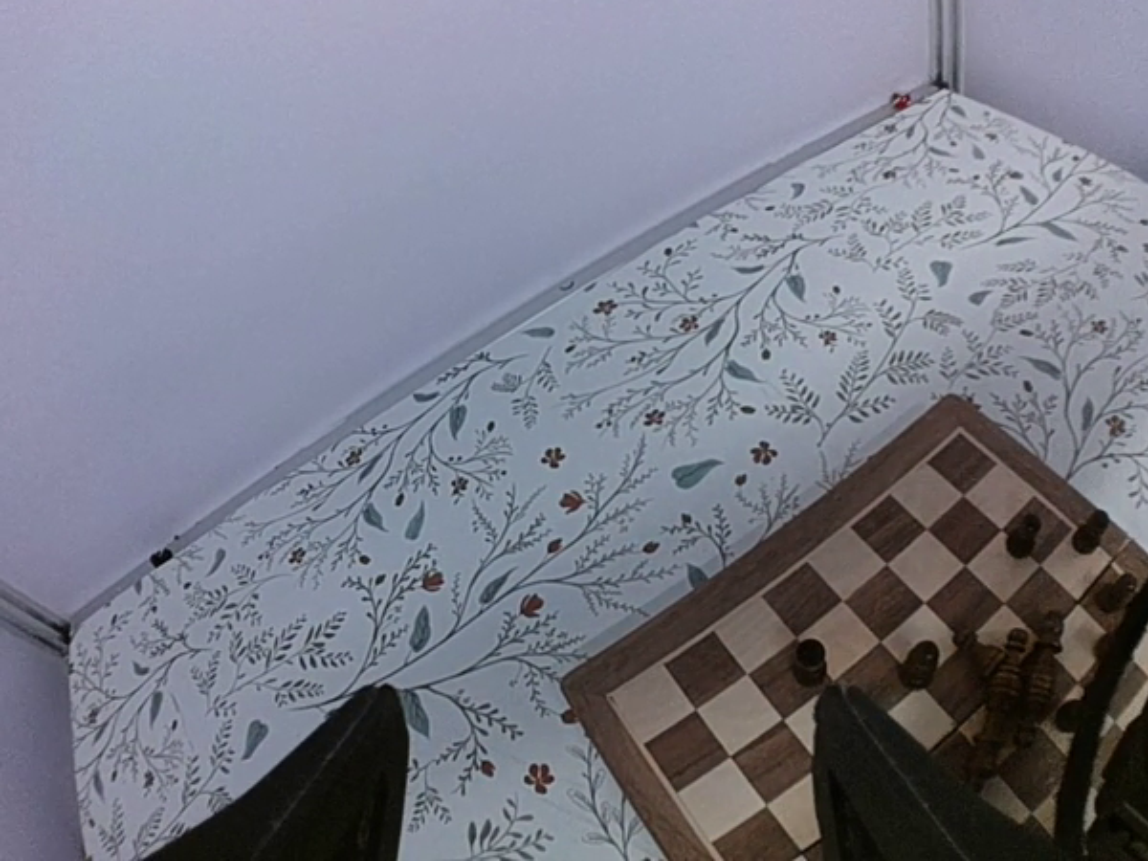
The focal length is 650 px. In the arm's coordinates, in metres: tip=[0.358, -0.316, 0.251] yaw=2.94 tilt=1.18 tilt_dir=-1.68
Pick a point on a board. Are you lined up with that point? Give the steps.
Board: pixel (695, 708)
Spot straight below the gripper: (722, 812)
Gap right in the picture: about -0.010 m
Gap up in the picture: about 0.053 m
Picture right, in the arm's axes = (cos(yaw), sin(yaw)) = (cos(2.94), sin(2.94)) = (-0.980, 0.200)
Picture up, in the arm's axes = (-sin(yaw), cos(yaw)) = (-0.200, -0.980)
Move = gap right * picture right + gap up * picture up = -0.010 * (-0.980, 0.200) + 0.053 * (-0.200, -0.980) = (-0.001, -0.054) m
New position = tip + move = (0.358, -0.316) + (-0.001, -0.054) = (0.357, -0.370) m
Length of the move = sqrt((-0.001)^2 + (-0.054)^2) = 0.054 m
Lined up (within 0.02 m)? 0.054 >= 0.02, so no
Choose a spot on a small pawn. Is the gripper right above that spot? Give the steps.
Small pawn: pixel (1085, 536)
Spot straight below the gripper: (722, 812)
Gap right in the picture: about 0.205 m
Gap up in the picture: about 0.099 m
Picture right, in the arm's axes = (cos(yaw), sin(yaw)) = (cos(2.94), sin(2.94)) = (-0.980, 0.200)
Picture up, in the arm's axes = (-sin(yaw), cos(yaw)) = (-0.200, -0.980)
Move = gap right * picture right + gap up * picture up = 0.205 * (-0.980, 0.200) + 0.099 * (-0.200, -0.980) = (-0.221, -0.056) m
New position = tip + move = (0.358, -0.316) + (-0.221, -0.056) = (0.137, -0.372) m
Length of the move = sqrt((-0.221)^2 + (-0.056)^2) = 0.228 m
Lined up (within 0.02 m)? 0.228 >= 0.02, so no
